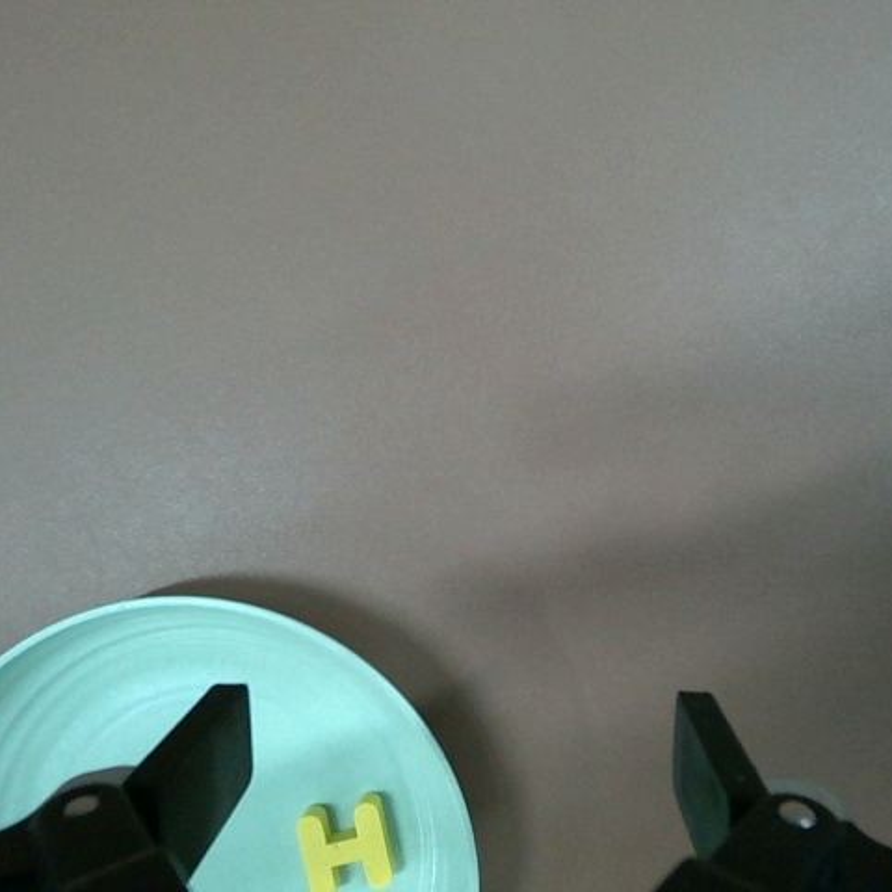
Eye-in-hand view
Q1. Estimate the straight-line distance from the gripper tips to the mint-green plate at (21, 716). [m] A rough figure will do.
A1. 0.19 m.

